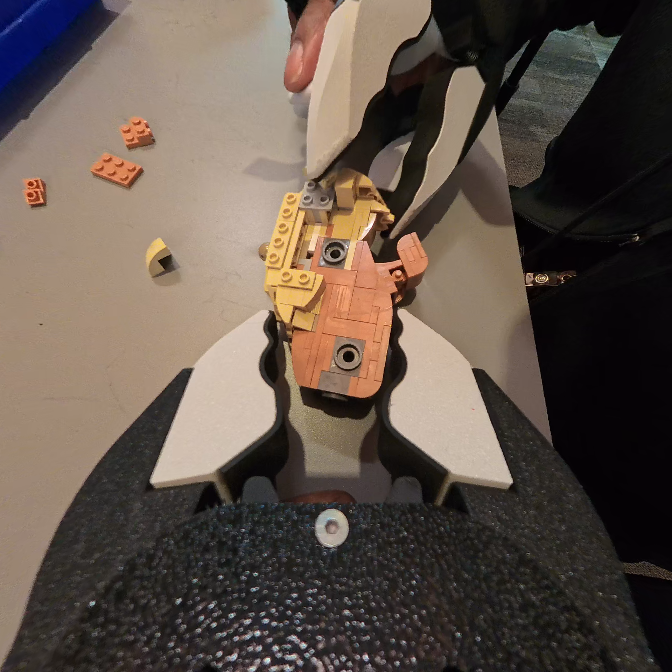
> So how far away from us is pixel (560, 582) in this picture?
4.6 centimetres
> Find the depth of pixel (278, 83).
22.0 centimetres
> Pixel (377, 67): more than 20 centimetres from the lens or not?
nope
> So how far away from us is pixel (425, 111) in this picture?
14.7 centimetres
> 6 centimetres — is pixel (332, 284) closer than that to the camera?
nope
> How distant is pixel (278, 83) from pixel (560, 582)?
30.5 centimetres
